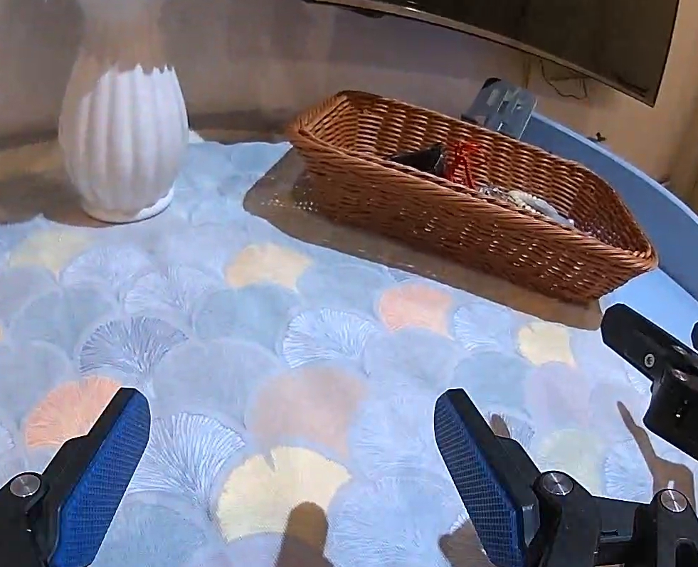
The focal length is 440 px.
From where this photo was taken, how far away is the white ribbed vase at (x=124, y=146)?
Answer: 9.2 in
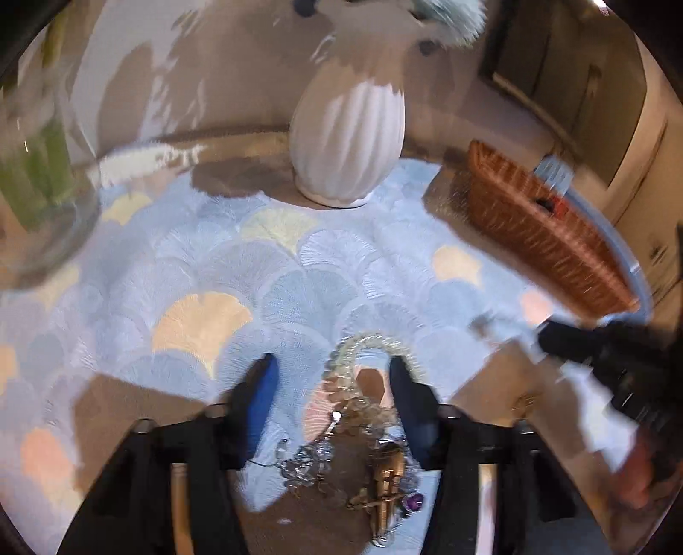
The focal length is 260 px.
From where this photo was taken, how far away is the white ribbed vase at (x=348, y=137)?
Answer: 6.2 in
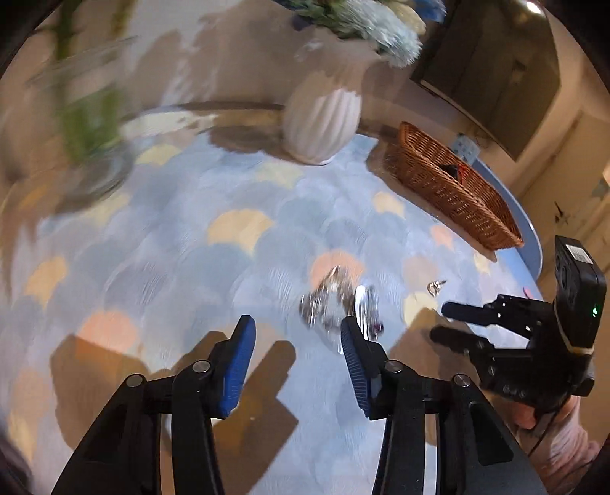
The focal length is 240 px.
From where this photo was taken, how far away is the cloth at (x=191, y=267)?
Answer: 6.6 in
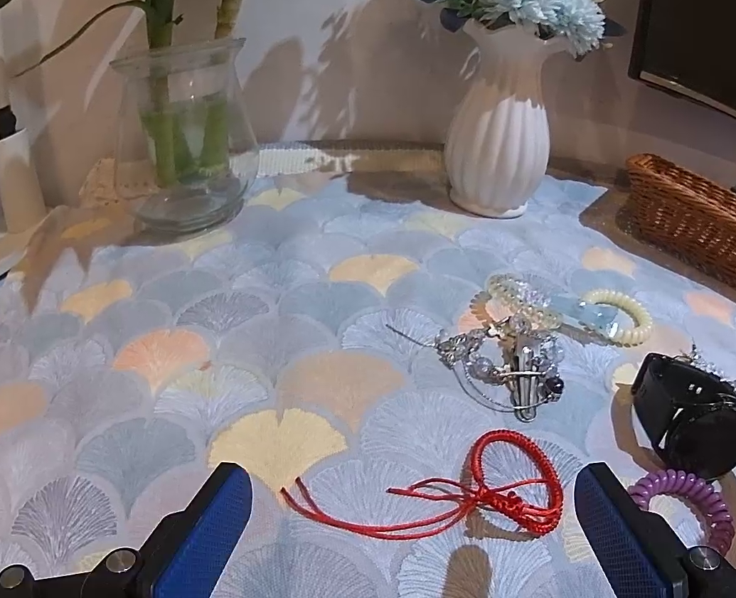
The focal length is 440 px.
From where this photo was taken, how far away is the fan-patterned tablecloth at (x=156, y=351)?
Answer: 8.8 in
